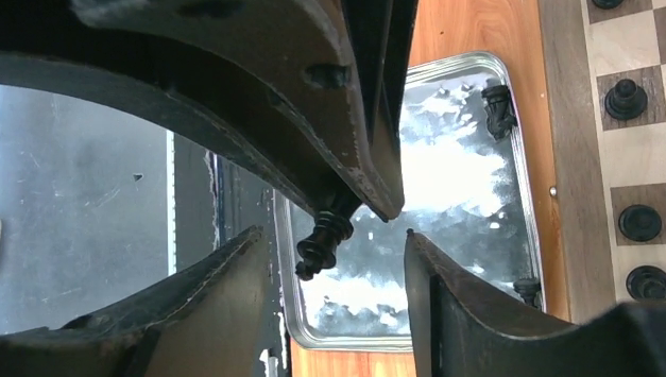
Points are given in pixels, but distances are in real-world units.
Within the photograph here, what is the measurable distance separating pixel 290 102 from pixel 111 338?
0.051m

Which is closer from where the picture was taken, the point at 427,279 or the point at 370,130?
the point at 427,279

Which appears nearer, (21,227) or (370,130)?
(370,130)

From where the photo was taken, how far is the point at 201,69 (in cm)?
8.6

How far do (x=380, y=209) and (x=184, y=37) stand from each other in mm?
92

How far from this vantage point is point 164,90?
0.276 ft

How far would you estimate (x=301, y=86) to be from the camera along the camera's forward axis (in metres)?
0.082

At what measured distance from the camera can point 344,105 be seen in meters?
0.089

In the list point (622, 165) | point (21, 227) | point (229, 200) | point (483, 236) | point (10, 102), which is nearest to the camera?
point (622, 165)

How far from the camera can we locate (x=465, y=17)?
309mm

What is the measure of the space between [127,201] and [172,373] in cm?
43.9

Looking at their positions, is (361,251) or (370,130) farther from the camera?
(361,251)

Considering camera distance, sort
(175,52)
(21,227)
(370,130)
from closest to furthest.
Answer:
(175,52)
(370,130)
(21,227)

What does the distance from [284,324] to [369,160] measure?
0.908 ft

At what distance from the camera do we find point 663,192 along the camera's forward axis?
0.221m

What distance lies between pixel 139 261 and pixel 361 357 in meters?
0.250

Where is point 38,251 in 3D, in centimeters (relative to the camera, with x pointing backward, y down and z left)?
(-54.5, 7.3, 34.4)

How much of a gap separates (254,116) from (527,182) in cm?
21.8

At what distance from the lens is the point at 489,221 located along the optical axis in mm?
282

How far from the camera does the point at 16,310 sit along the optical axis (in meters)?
0.555

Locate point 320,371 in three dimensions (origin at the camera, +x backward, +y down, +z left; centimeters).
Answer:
(-34.1, 13.6, 0.9)

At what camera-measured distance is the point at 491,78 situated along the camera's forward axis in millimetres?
291

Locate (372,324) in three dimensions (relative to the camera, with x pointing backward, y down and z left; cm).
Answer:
(-31.8, 9.5, -2.8)
